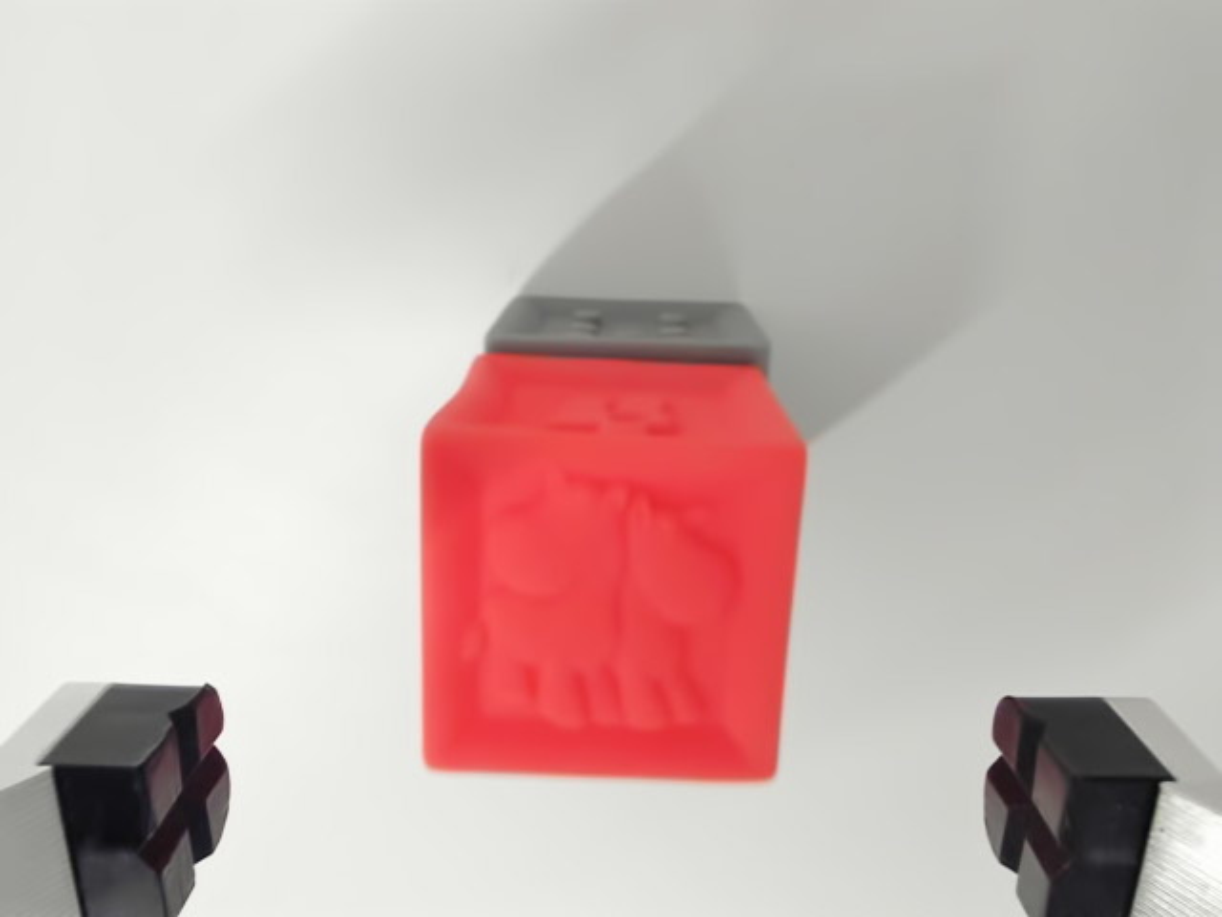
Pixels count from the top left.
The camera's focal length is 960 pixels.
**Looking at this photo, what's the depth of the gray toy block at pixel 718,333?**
I'd say 19.9 centimeters.

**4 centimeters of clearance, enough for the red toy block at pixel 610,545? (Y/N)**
N

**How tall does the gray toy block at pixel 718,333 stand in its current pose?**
It's 5.2 centimeters tall.

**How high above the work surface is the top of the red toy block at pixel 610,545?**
It reaches 10.5 centimeters.

